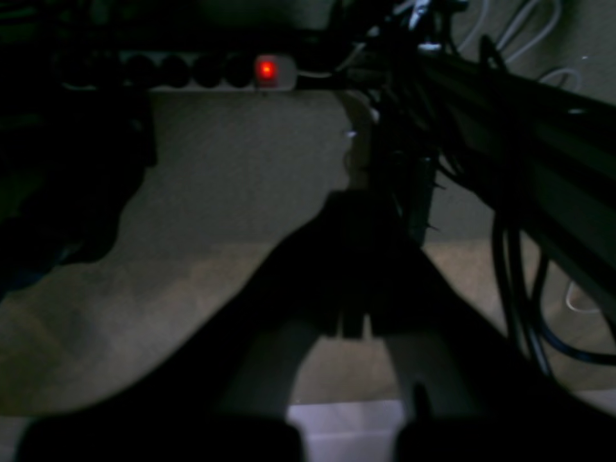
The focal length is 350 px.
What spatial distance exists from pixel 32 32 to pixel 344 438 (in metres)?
1.040

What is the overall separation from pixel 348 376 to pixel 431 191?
58.8 cm

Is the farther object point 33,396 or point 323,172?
point 33,396

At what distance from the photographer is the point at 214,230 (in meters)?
0.722

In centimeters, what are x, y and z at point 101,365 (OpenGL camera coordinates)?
(-52.4, -34.4, -95.0)

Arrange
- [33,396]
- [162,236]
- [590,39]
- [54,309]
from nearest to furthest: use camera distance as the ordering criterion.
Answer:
[590,39]
[162,236]
[54,309]
[33,396]

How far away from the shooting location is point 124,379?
97.3 cm

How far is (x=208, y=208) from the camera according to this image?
696mm

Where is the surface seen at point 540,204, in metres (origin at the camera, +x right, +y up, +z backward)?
(0.112, 0.013, -0.155)

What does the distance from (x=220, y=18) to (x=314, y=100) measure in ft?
0.568

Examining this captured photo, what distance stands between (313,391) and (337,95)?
0.767 metres

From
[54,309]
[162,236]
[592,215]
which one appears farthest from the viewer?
[54,309]

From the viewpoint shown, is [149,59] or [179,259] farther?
[179,259]

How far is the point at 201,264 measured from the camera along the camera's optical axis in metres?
0.766

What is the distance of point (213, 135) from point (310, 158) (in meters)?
0.169

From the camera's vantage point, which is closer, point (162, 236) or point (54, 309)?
point (162, 236)

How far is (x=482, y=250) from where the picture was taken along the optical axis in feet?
2.496

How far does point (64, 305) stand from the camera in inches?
33.12

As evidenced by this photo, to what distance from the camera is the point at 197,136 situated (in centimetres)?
62.3

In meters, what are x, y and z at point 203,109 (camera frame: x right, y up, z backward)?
(-0.168, 0.199, -0.596)

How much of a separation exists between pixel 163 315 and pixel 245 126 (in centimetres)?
49.5

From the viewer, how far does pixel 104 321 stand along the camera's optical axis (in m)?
0.865

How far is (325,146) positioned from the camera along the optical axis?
61.9 cm
